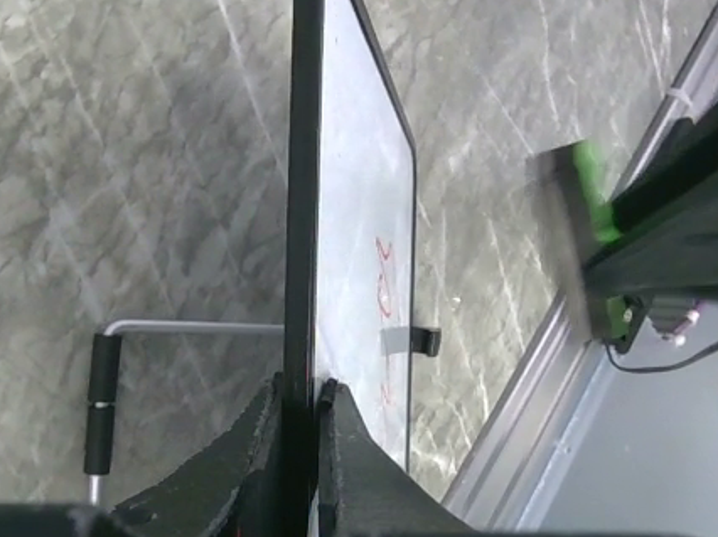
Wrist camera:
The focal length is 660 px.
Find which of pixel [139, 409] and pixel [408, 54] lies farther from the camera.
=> Pixel [408, 54] is farther.
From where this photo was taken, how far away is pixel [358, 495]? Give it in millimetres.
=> Depth: 81 millimeters.
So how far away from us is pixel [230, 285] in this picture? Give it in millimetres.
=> Estimated at 291 millimeters.
